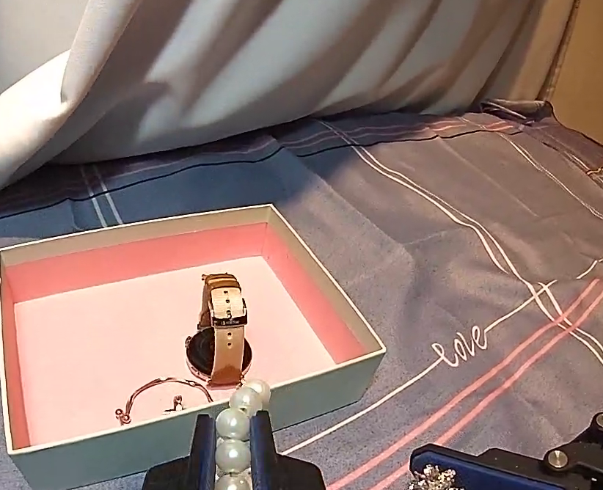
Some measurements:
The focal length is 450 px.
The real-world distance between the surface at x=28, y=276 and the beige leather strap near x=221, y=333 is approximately 144 millimeters.
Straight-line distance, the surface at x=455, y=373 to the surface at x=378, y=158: 304 millimeters.
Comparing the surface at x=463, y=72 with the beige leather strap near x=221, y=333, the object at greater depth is the surface at x=463, y=72.
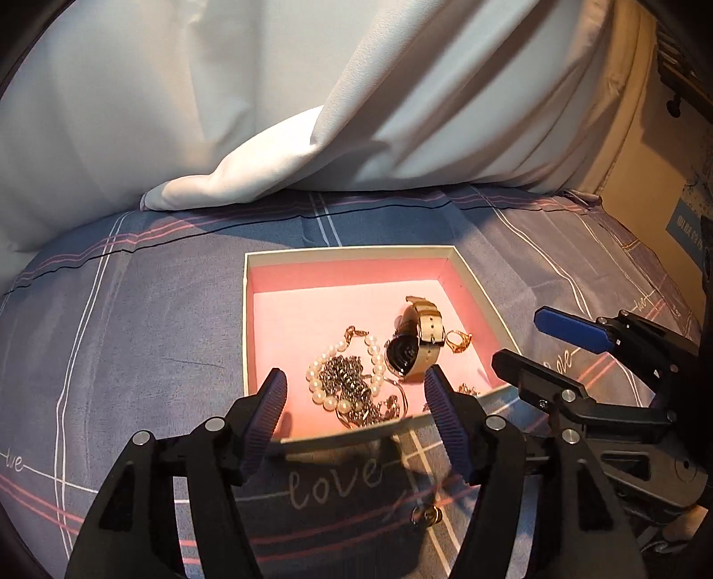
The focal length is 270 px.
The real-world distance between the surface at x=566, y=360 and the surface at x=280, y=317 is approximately 302 millimeters.
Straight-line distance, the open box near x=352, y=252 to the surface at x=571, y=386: 192 millimeters.
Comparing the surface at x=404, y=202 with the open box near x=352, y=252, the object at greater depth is the surface at x=404, y=202.
